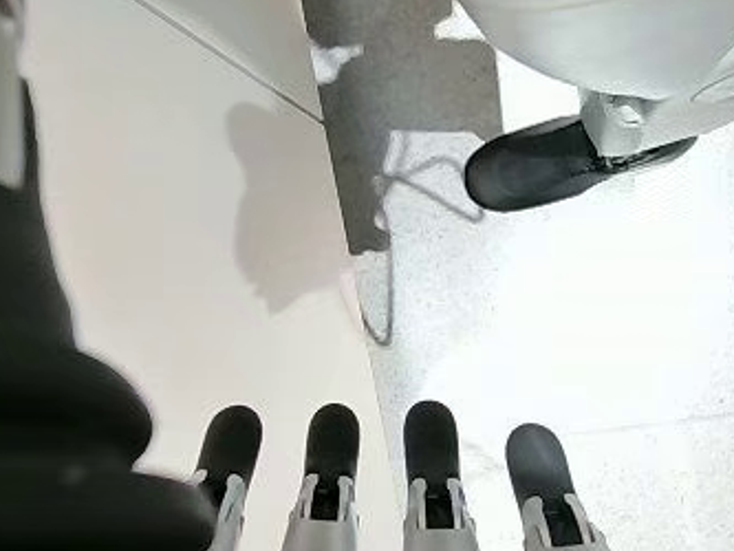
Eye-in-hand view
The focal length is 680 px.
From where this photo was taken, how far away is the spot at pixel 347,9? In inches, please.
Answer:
About 22.5 inches.
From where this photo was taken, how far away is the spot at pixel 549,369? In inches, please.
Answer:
About 22.4 inches.
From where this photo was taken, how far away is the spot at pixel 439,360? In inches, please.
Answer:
About 22.9 inches.
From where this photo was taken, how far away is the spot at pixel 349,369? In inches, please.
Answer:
About 17.9 inches.
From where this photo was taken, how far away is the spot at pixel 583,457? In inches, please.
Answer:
About 22.5 inches.
